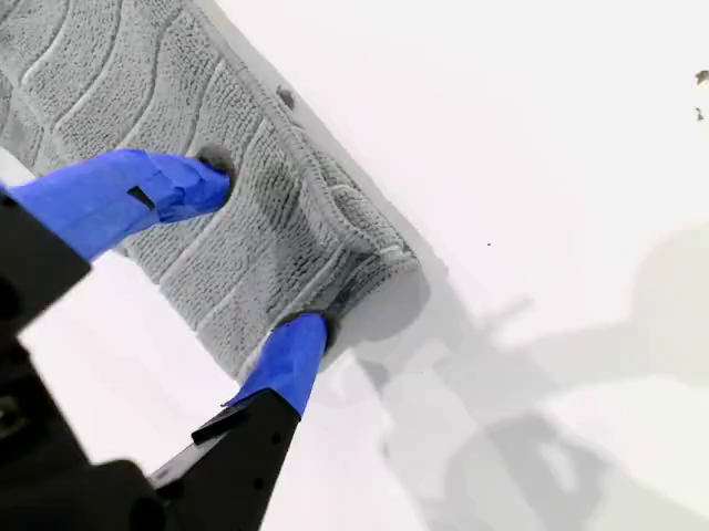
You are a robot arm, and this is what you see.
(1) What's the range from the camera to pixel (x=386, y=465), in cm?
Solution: Roughly 18.9 centimetres from the viewpoint.
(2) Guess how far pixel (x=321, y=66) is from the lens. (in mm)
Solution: It's 165 millimetres away.
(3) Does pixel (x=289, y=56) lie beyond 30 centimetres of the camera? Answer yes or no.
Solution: No
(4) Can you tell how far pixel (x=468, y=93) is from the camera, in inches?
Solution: Depth: 5.9 inches.
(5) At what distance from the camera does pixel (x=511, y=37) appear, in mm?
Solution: Approximately 140 millimetres.
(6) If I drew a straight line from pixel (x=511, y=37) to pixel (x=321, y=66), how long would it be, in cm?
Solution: It comes to 6.0 centimetres.
